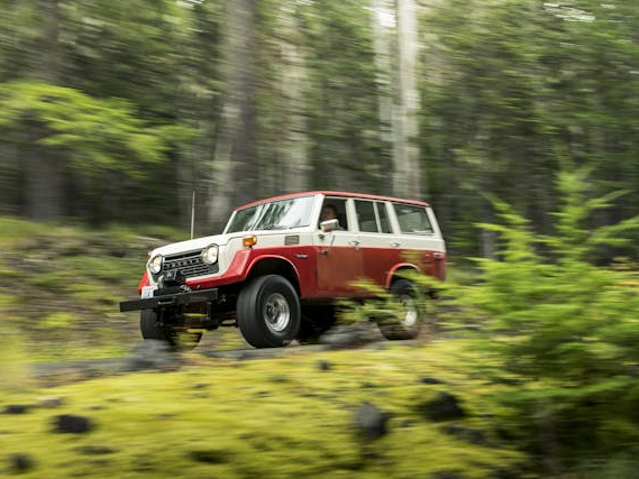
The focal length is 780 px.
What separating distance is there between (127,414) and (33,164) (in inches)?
701

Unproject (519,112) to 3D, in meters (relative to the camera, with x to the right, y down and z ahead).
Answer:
(5.63, -3.58, 21.93)

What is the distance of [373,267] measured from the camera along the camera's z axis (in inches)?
384

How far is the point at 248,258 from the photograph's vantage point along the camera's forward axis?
8.11 metres

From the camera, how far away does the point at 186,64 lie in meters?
22.7

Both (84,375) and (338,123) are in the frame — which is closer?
(84,375)

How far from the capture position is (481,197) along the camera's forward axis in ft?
81.3

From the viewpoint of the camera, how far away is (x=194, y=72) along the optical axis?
24.2 metres

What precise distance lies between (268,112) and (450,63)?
22.1 ft

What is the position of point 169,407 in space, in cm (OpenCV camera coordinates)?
(-89, 100, 467)

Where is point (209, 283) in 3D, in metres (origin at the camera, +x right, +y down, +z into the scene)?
(-1.15, 0.46, 8.21)

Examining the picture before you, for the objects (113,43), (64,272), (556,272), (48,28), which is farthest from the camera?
(113,43)

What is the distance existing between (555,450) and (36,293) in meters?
10.2

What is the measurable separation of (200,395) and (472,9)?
68.7 ft

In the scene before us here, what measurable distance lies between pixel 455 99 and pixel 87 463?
21.4 meters

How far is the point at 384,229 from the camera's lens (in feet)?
33.4

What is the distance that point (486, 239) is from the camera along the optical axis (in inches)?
999

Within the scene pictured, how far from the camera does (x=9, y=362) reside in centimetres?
548

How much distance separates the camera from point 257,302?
26.1ft

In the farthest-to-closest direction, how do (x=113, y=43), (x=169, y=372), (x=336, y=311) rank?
(x=113, y=43) → (x=336, y=311) → (x=169, y=372)

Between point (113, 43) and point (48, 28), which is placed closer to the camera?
point (48, 28)

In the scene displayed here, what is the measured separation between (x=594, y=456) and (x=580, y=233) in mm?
1408

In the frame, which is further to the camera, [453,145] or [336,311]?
[453,145]
